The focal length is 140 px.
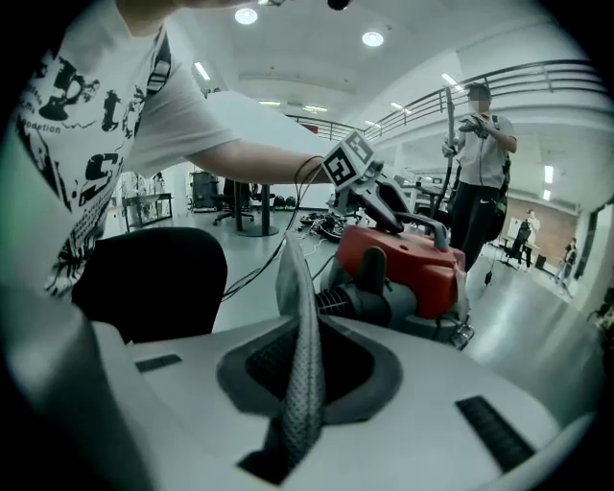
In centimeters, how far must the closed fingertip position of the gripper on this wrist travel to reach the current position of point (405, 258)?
12.7

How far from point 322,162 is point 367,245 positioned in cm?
17.1

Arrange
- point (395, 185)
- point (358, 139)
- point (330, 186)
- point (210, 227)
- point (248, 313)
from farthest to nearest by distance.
point (330, 186)
point (210, 227)
point (248, 313)
point (395, 185)
point (358, 139)

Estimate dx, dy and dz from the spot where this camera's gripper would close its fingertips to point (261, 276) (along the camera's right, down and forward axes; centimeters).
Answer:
(-32.1, 15.5, 76.5)

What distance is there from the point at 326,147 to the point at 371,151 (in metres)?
4.831

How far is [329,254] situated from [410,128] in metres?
4.444

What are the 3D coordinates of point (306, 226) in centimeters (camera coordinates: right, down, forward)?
(-10.4, -26.5, 222.0)

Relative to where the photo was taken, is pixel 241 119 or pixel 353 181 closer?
pixel 353 181

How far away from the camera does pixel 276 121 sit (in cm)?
333.9

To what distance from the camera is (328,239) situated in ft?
5.536

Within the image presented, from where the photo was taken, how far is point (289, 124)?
11.371 feet

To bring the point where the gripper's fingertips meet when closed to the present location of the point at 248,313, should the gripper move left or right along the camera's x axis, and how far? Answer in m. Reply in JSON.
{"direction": "left", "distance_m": 0.290}

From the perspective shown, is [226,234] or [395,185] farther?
[226,234]

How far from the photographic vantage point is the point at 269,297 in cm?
70.7

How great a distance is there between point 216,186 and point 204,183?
0.313 m

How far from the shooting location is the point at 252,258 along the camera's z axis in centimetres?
108.7

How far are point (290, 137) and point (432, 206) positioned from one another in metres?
4.012

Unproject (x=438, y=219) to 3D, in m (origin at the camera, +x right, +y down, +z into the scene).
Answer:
(1.547, -0.306, 1.438)

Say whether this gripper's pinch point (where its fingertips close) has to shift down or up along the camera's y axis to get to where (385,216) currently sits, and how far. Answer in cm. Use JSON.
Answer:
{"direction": "up", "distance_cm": 10.1}

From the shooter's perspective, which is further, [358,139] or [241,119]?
[241,119]

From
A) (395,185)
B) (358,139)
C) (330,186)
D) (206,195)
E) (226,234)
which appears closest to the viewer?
(358,139)

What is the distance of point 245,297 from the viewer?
68.0 cm

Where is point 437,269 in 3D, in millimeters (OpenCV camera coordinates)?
(148, 31, 139)

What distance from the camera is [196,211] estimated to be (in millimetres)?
3047

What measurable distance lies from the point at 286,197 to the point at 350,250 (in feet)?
14.194

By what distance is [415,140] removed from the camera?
2.963m

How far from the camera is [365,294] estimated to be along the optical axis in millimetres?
147
